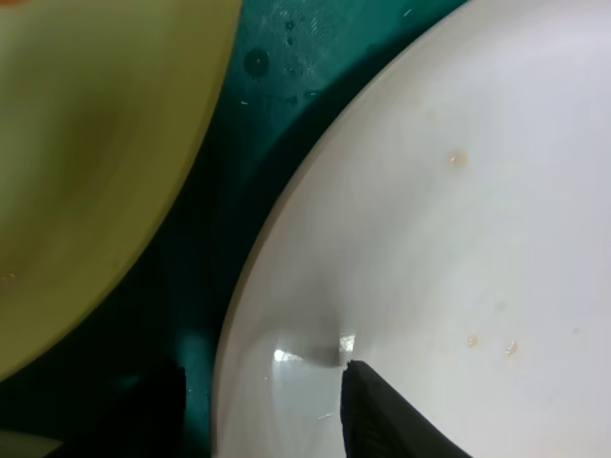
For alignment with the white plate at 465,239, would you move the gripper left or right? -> right
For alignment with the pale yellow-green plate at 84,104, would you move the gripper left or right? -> left
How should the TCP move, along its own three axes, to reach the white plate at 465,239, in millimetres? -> right: 50; up: 26; forward: 19
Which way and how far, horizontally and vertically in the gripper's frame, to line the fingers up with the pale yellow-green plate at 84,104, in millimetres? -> left: 33; up: 59
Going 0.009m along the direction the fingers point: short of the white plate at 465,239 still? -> yep
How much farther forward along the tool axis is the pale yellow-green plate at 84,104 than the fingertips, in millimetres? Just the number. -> 10
